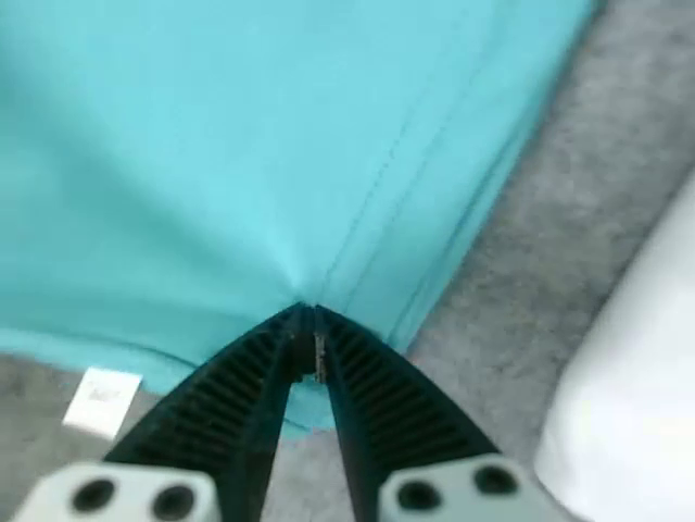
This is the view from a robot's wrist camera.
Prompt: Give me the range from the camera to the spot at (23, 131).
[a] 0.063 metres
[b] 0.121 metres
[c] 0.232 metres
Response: b

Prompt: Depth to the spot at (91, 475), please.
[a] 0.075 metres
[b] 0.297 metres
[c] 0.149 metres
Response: a

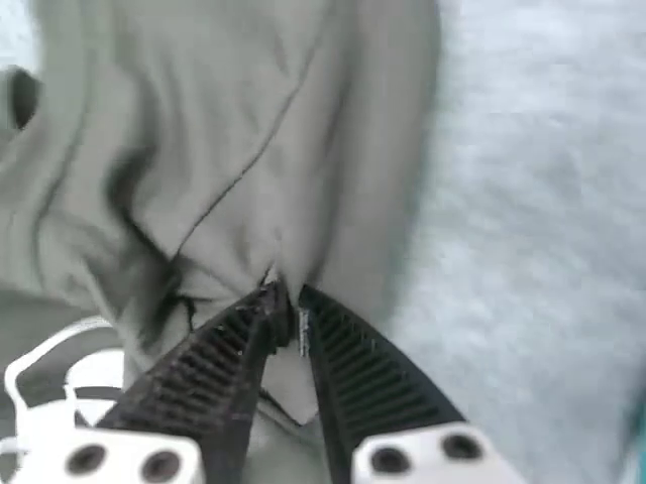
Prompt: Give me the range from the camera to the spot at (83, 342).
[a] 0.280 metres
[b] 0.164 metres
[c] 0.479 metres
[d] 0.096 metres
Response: b

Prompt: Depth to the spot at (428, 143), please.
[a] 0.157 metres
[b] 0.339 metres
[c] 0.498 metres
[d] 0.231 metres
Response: a

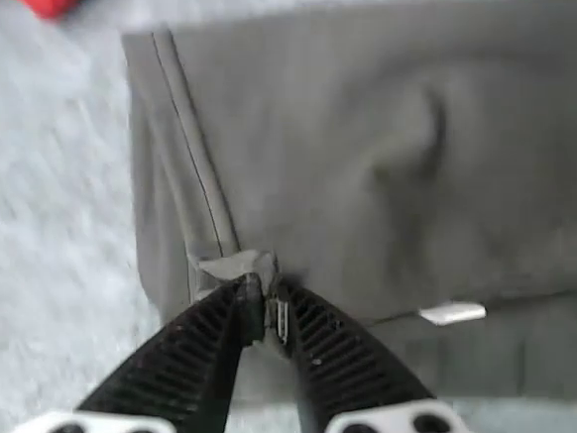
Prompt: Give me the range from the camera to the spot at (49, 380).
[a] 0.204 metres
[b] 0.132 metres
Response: a

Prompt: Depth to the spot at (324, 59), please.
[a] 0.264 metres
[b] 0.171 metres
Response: b

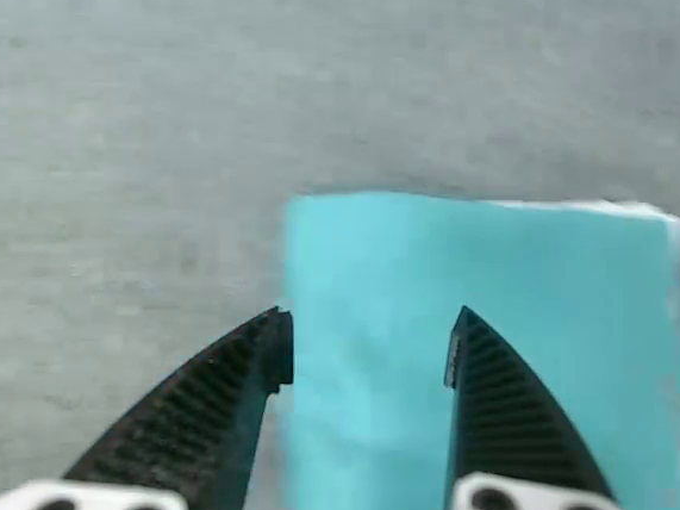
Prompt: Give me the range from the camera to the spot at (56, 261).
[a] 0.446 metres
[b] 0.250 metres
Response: b

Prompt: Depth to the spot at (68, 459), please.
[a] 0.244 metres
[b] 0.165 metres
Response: a

